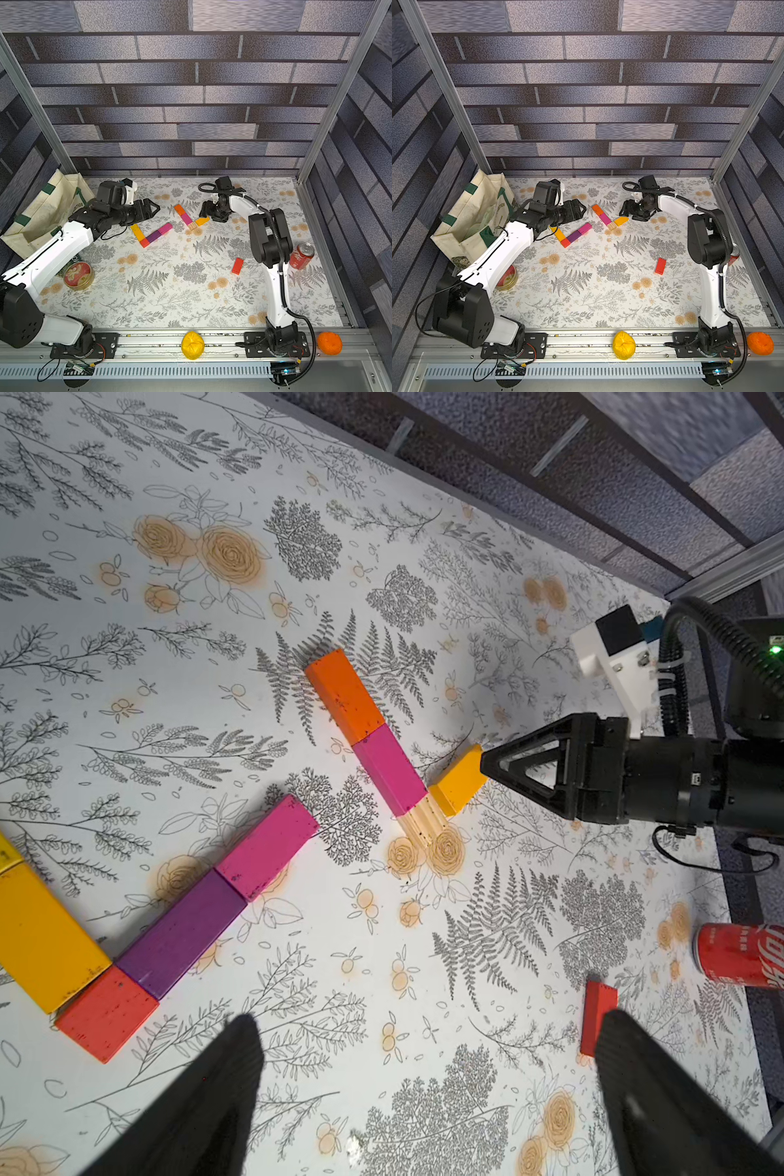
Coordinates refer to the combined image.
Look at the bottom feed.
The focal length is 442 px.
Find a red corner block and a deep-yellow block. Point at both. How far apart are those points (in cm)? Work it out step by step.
Red corner block: pixel (106, 1013), depth ≈ 20.9 cm
Deep-yellow block: pixel (28, 935), depth ≈ 19.8 cm
Difference in the image plane ≈ 4.7 cm
Depth difference = 20.9 - 19.8 = 1.1 cm
Straight-line distance = sqrt(difference in the image plane^2 + depth difference^2) = sqrt(4.7^2 + 1.1^2) = 4.8 cm
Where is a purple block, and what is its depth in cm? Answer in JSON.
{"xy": [182, 932], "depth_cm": 23.3}
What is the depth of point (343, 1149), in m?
0.272
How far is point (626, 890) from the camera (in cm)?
49.2
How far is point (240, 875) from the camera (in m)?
0.254
